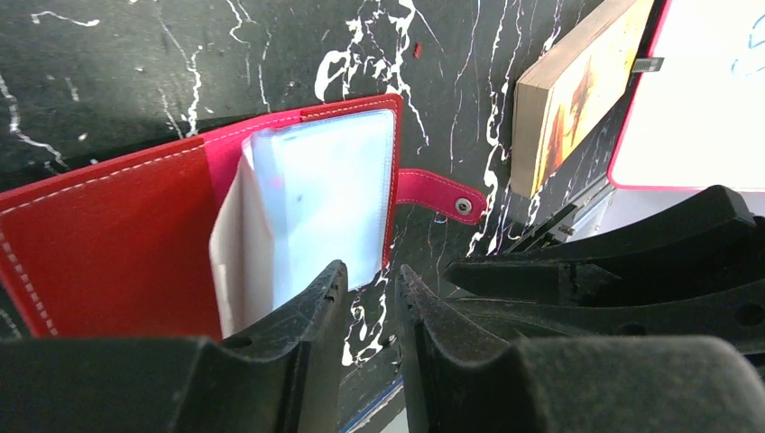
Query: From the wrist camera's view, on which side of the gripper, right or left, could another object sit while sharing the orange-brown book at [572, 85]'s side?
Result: Right
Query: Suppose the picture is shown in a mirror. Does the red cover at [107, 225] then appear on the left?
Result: No
